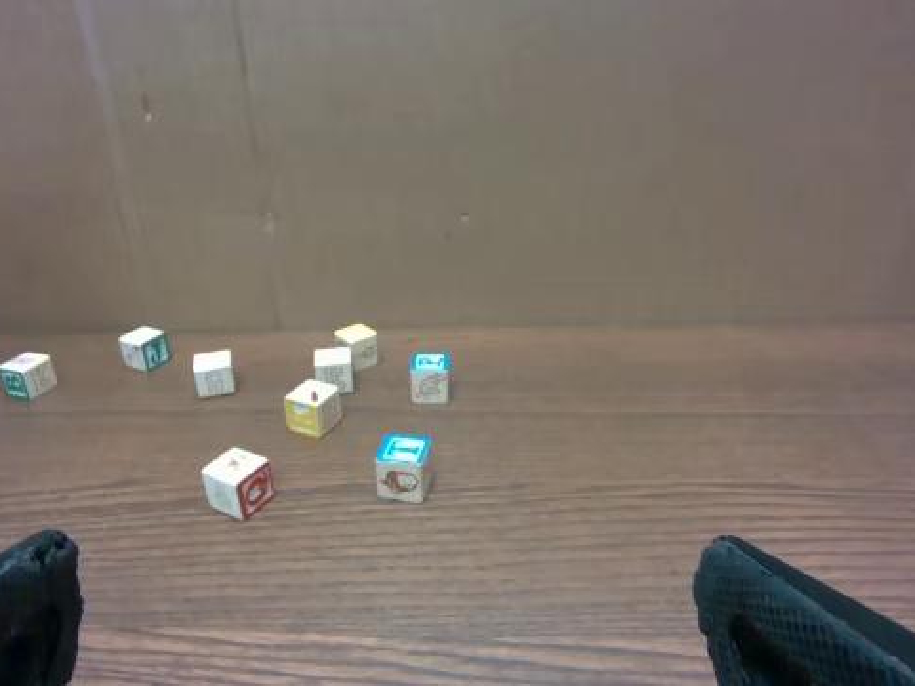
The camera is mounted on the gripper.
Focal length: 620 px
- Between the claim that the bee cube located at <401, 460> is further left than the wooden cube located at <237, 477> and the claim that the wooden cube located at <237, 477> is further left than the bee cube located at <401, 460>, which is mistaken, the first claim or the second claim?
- The first claim
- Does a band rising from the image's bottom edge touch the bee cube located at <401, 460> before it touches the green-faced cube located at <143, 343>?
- Yes
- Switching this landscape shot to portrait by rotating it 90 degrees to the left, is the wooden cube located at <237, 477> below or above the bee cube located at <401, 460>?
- Below
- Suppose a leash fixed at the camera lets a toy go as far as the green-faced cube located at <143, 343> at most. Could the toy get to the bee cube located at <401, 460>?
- Yes
